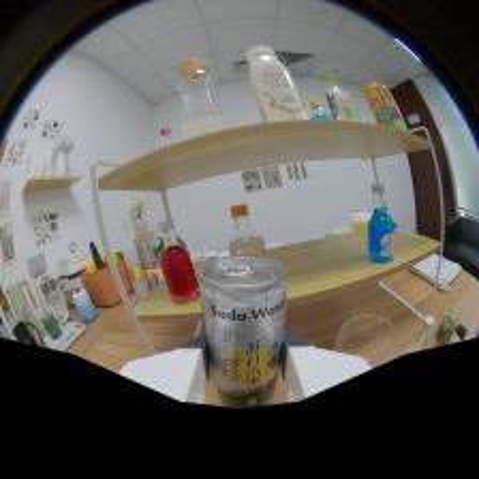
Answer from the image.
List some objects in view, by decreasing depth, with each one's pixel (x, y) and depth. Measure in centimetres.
- orange box: [101, 287], 52.2 cm
- wooden shelf: [317, 270], 22.2 cm
- red liquid bottle: [176, 264], 19.8 cm
- wooden shelf: [234, 150], 18.9 cm
- clear bottle with orange cap: [244, 242], 18.8 cm
- blue liquid bottle: [381, 227], 17.6 cm
- glass bottle with cork lid: [195, 86], 15.1 cm
- clear glass bowl: [373, 338], 13.3 cm

